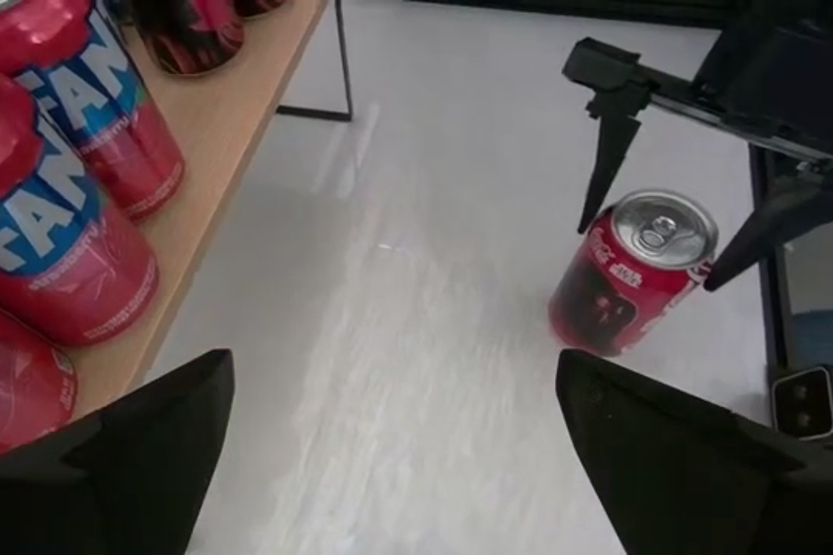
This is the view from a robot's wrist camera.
Question: Suppose the red cola can at <644, 256> is centered in the frame; which way should the camera turn to center the red Fanta can at <48, 40> instead, right or left?
(1) right
(2) left
Answer: (2)

Question: In an unaltered print of this photo, which half, left or right, should you tell a friend to check for the red Fanta can at <48, 40>?
(1) right
(2) left
Answer: (2)

Question: Splitting the image down the middle and listing items per half, on which half's list, right or left, does the red cola can at <644, 256> not appear?
(1) left
(2) right
Answer: (1)

Question: Moving the red cola can at <644, 256> and the red Fanta can at <48, 40> only sideways so that one eclipses the other as seen from the camera, which gets eclipsed, the red cola can at <644, 256> or the red Fanta can at <48, 40>?
(1) the red cola can
(2) the red Fanta can
Answer: (1)

